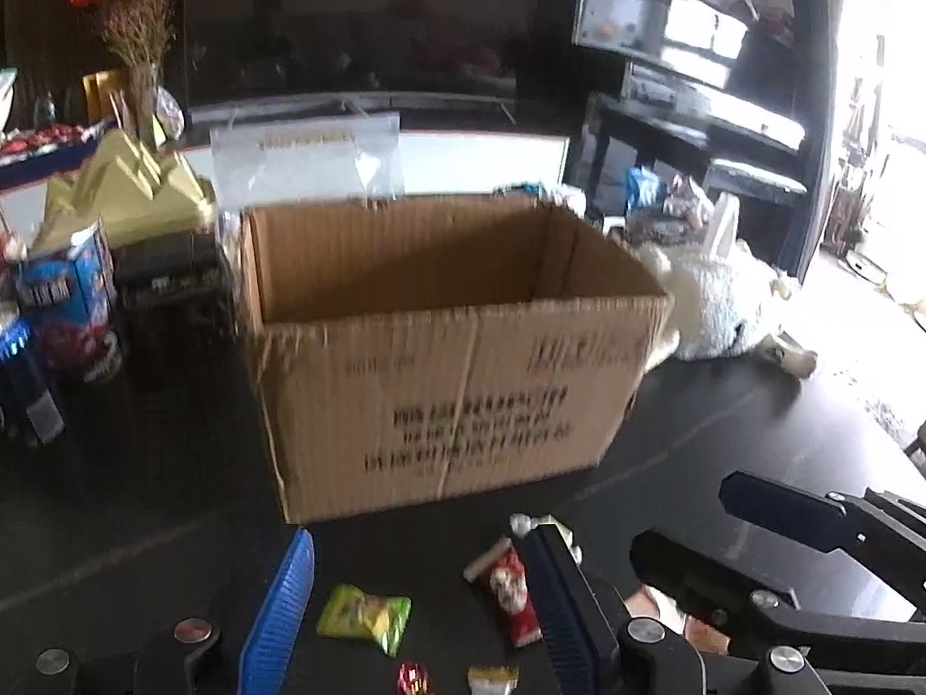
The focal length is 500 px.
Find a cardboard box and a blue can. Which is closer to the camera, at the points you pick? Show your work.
Cardboard box: pixel (431, 349), depth ~ 23.0 cm
Blue can: pixel (6, 367), depth ~ 26.6 cm
Depths: 23.0 < 26.6
Answer: cardboard box
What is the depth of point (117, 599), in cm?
24.9
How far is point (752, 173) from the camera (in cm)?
142.6
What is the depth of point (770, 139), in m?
1.46
